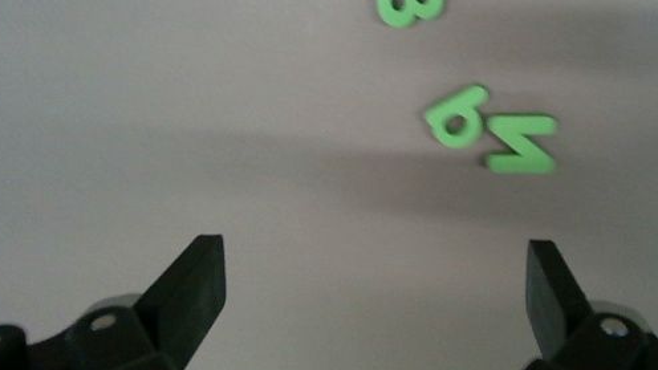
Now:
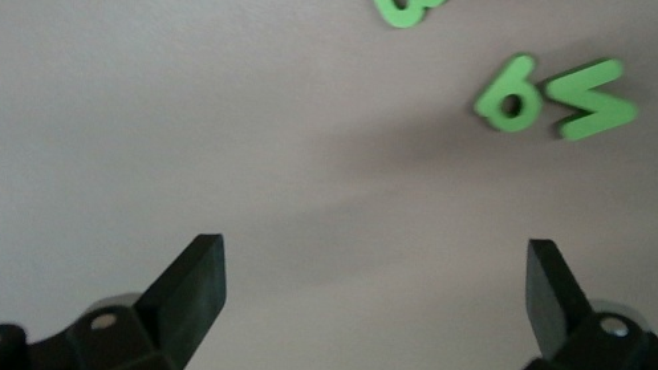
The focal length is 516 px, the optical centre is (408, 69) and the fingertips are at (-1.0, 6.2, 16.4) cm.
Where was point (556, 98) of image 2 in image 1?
[494, 132]
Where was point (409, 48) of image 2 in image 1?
[388, 44]
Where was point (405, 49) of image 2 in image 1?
[384, 44]
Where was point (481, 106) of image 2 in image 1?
[429, 115]
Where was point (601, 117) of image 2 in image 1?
[524, 161]
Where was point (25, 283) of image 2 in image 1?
out of view
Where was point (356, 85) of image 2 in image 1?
[331, 59]
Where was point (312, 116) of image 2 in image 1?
[282, 70]
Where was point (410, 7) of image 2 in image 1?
[403, 11]
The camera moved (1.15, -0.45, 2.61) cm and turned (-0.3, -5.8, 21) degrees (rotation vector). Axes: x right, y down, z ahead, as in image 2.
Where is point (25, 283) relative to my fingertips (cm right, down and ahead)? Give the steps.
Same point in image 1: out of view, so can't triangulate
Estimated depth ≈ 27.6 cm
Right of the camera ≈ -20.7 cm
Down from the camera ≈ 11.6 cm
From the fingertips = (right, down, depth) - fingertips = (-20.7, 11.6, 27.6) - (-1.0, 6.2, 16.4) = (-19.7, 5.4, 11.2) cm
Between the fingers? no
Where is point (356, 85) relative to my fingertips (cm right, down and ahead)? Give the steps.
Same point in image 1: (331, 59)
Lens distortion: small
With the camera's turn undone = (331, 59) rotated by (0.3, 5.8, -21) degrees = (384, 75)
Disparity in x = 384 - 356 = 28 px
Pixels from centre = 384 - 408 = -24 px
Depth = (focal length · move right - pixels from centre · move ahead) / disparity = (516 · 1.15 - (-24) · 2.61) / 28 = (593.4 - (-62.64)) / 28 = 656.04 / 28 = 23.4 cm
Right of the camera = (x - centre x) · depth / focal length = (356 - 408) · 23.4 / 516 = -2.4 cm
Down from the camera = (y - centre y) · depth / focal length = (85 - 69) · 23.4 / 516 = 0.7 cm
From the fingertips = (right, down, depth) - fingertips = (-2.4, 0.7, 23.4) - (-1.0, 6.2, 16.4) = (-1.4, -5.5, 7.0) cm
Between the fingers? no
